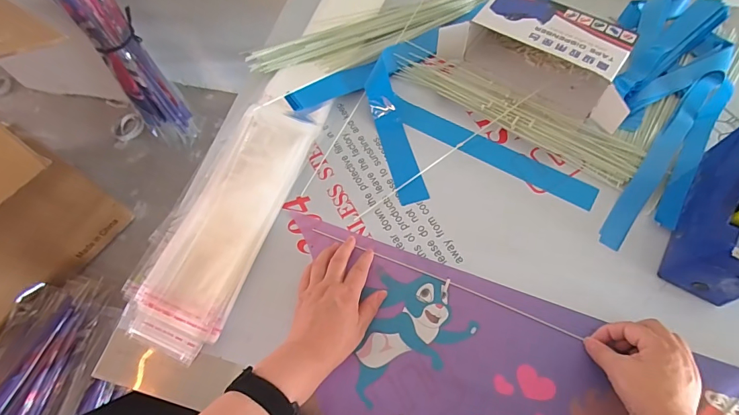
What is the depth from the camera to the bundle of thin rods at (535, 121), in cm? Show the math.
Opposite edges: (407, 59), (635, 173)
Actual span across the view ≈ 37.9 cm
Span in the image = √((635 - 407)² + (173 - 59)²) = 255 px
Focal length ≈ 400 px
Distance = focal length × actual span / span in the image = 400 × 37.9 / 255 = 59.5 cm
